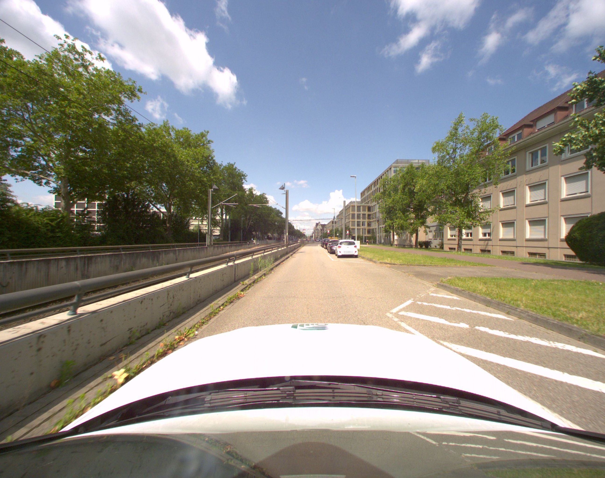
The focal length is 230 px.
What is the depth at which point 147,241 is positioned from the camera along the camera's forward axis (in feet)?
97.3

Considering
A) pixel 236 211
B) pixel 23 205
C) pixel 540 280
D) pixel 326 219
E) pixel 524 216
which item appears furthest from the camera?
pixel 236 211

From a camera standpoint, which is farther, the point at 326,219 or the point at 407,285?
the point at 326,219

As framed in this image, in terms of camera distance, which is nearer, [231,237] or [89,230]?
[89,230]

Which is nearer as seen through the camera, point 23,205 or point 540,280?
point 540,280

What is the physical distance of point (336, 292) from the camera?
258 inches

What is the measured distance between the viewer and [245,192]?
197 ft

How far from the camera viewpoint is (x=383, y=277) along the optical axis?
8.90 m

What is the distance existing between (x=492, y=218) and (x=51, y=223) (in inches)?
1790

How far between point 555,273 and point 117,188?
33.5 m

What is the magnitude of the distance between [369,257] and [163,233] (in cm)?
3072

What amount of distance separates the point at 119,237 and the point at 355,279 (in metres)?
28.0

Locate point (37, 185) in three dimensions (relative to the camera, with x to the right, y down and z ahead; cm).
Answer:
(-2699, -519, 2272)

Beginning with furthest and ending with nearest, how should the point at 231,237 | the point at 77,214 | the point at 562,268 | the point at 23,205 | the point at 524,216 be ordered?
1. the point at 231,237
2. the point at 524,216
3. the point at 77,214
4. the point at 23,205
5. the point at 562,268

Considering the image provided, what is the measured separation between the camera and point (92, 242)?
72.6 ft

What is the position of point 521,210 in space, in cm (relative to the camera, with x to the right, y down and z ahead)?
(2336, -295, 2466)

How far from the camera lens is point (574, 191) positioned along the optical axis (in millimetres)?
19957

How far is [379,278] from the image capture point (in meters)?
8.69

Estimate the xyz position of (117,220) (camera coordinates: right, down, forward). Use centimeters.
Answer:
(-2120, -186, 2532)

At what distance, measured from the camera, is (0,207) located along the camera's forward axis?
49.5 feet

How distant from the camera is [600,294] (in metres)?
5.86

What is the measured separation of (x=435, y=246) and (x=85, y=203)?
52.8 m

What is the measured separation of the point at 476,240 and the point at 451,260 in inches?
806
